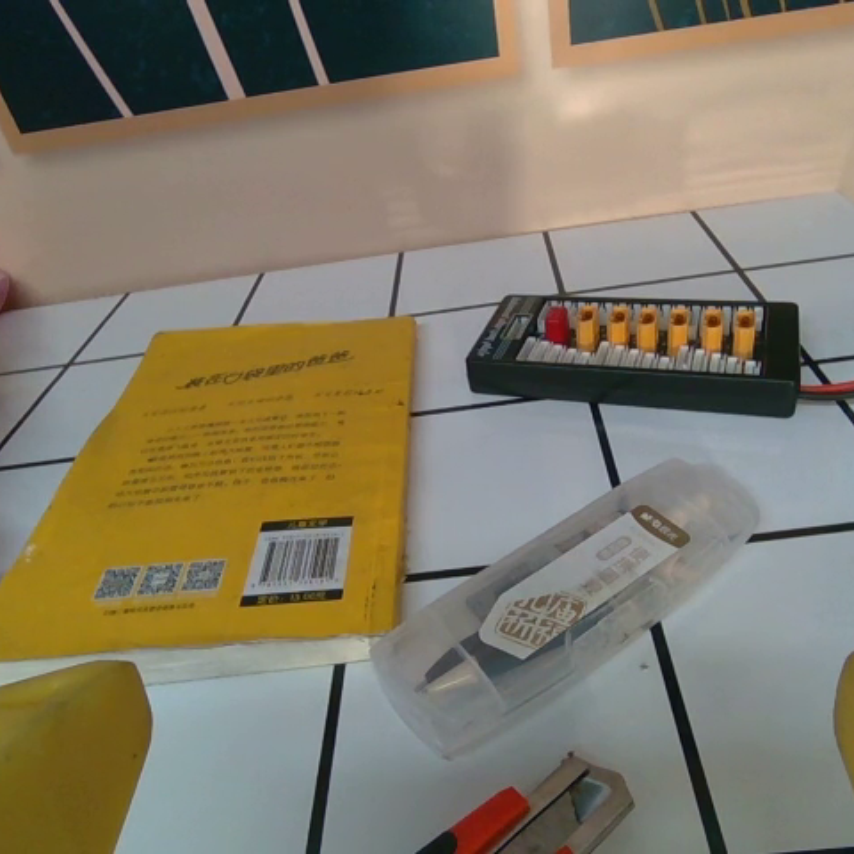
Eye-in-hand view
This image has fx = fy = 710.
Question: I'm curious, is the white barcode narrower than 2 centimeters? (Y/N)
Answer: N

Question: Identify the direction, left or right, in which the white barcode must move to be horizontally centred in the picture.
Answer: right

